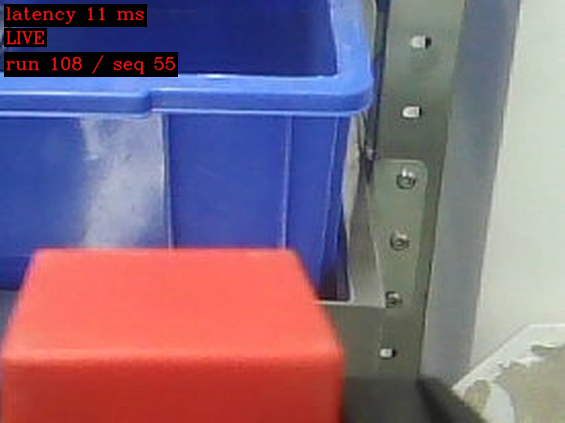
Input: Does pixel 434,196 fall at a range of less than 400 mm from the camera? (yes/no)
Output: No
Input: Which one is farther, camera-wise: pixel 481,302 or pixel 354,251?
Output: Pixel 481,302
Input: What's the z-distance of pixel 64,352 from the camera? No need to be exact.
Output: 90 mm
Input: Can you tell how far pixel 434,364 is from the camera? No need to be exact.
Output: 947 mm
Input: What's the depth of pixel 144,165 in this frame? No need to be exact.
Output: 540 mm
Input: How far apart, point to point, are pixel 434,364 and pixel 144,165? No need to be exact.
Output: 484 mm
